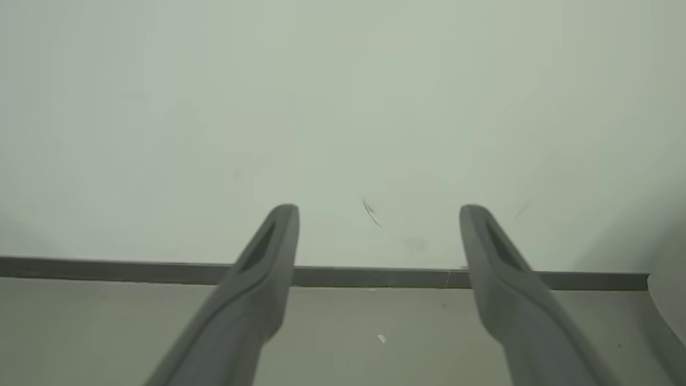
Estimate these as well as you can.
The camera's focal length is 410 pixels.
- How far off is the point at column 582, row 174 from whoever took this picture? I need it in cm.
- The z-distance from the camera to the point at column 582, row 174 is 58.9 centimeters.
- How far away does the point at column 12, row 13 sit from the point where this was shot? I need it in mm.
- From the viewpoint of this photo, the point at column 12, row 13 is 480 millimeters away.
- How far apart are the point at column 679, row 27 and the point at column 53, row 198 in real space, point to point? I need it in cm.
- The Euclidean distance from the point at column 679, row 27 to the point at column 53, row 198 measures 91.9 centimeters.
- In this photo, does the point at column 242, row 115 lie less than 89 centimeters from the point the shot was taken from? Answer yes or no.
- Yes.
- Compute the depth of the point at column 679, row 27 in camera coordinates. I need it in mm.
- The z-distance from the camera to the point at column 679, row 27 is 443 millimeters.
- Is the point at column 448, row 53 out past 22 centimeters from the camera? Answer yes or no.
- Yes.
